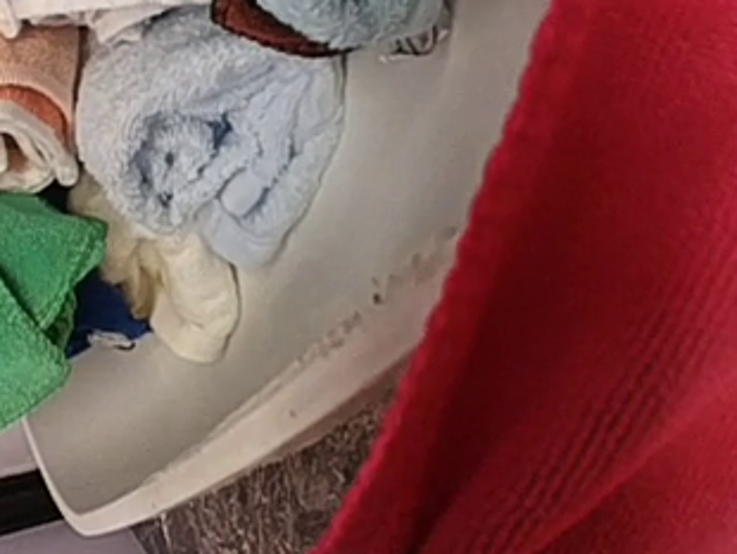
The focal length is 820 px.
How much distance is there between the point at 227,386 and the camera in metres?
0.302

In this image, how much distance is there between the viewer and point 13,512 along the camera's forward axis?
1.746 ft

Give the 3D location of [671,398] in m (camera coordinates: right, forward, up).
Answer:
(0.035, 0.090, -0.015)

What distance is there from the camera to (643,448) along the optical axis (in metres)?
0.091

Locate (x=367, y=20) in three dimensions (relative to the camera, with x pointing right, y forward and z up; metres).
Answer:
(0.000, 0.138, 0.045)

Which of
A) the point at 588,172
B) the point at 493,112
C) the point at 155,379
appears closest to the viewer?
the point at 588,172

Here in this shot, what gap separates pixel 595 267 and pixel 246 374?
0.221m

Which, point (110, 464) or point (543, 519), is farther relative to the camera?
point (110, 464)

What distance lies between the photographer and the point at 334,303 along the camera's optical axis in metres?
0.257

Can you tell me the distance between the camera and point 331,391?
126 mm

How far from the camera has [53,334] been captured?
0.252 m

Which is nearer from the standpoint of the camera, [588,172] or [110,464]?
[588,172]

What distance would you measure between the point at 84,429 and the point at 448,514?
10.47 inches

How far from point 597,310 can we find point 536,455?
0.018 m

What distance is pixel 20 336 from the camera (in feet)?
0.774

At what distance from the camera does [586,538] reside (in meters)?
0.101

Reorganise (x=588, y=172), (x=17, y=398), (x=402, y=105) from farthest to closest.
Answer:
(x=17, y=398) → (x=402, y=105) → (x=588, y=172)

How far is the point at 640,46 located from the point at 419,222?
139 millimetres

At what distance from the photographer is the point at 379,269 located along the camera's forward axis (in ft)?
0.778

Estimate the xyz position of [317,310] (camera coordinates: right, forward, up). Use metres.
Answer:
(-0.017, 0.264, -0.011)

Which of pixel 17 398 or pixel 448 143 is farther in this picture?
pixel 17 398
